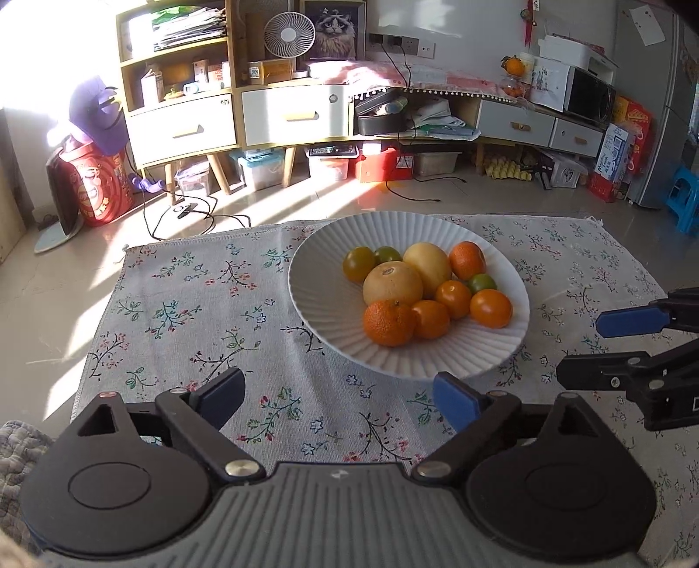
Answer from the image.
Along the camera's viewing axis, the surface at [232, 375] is 5.0 inches out.
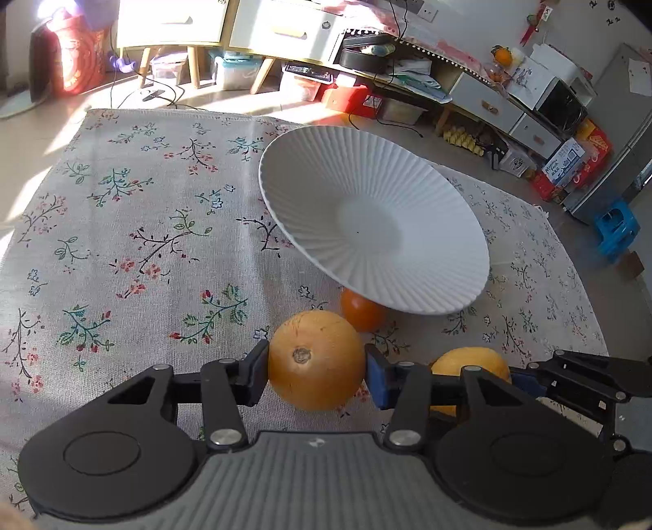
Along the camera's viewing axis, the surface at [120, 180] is 8.1 inches out.
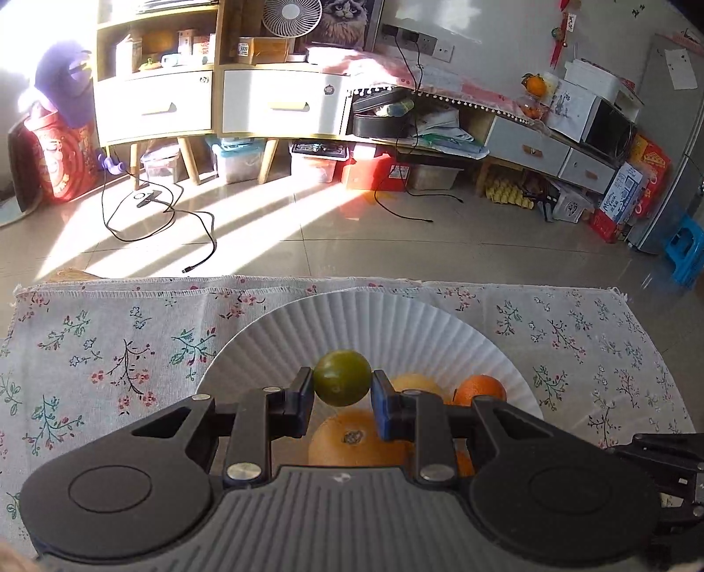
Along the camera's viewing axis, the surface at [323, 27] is 32.7 inches out.
